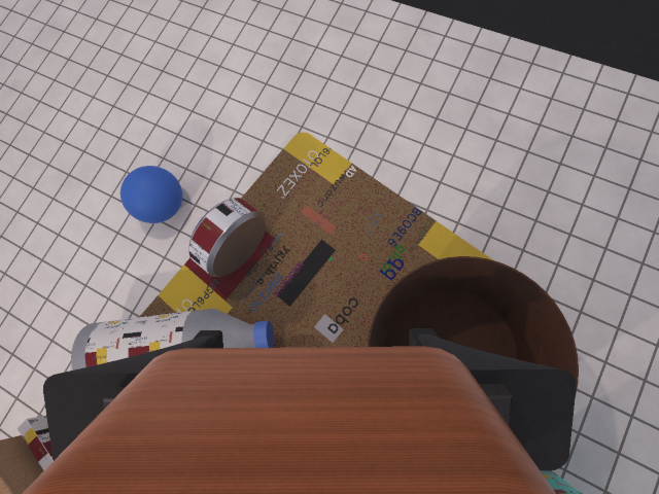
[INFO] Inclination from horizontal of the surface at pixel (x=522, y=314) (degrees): 83
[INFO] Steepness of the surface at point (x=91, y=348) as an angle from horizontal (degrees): 9
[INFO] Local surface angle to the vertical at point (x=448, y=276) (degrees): 7
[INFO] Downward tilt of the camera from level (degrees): 74
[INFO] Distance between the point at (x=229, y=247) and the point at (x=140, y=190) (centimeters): 12.3
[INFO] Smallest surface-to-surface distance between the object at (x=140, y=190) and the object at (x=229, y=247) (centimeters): 6.4
